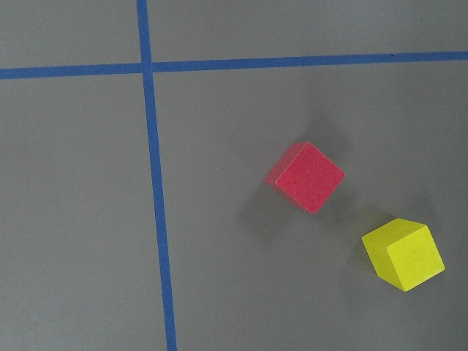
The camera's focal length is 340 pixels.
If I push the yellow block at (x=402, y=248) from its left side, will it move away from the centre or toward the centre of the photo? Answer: away from the centre
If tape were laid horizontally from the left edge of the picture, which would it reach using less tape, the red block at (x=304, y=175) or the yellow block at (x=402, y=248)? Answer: the red block
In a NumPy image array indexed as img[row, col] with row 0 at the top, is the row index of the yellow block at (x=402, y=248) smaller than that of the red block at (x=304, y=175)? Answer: no
